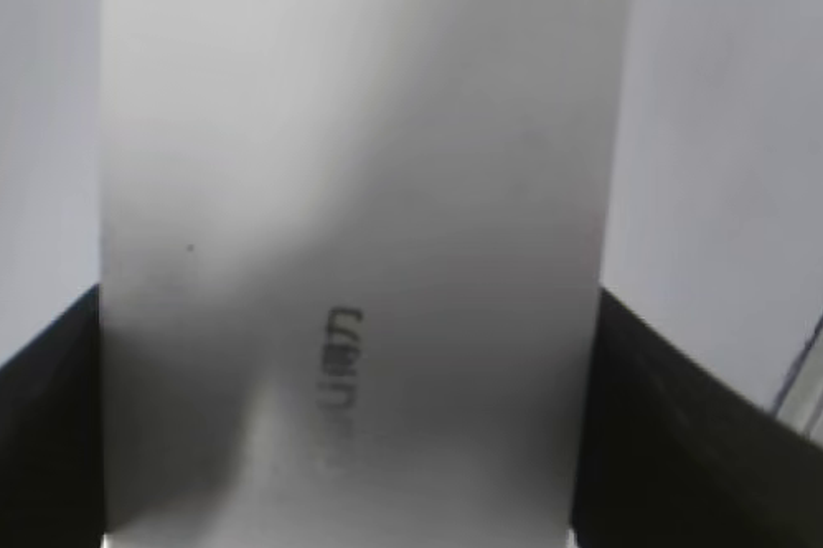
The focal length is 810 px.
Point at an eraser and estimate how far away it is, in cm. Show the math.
Pixel: (350, 210)
Edge pixels: (103, 208), (606, 208)
Size in pixels = 606 - 103 = 503 px
Physical size ≈ 6.0 cm
Depth = focal length * physical size / size in pixels = 810 * 6.0 / 503 = 9.7 cm
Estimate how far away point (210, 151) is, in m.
0.094
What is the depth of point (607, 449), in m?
0.096
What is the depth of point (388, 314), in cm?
9.7
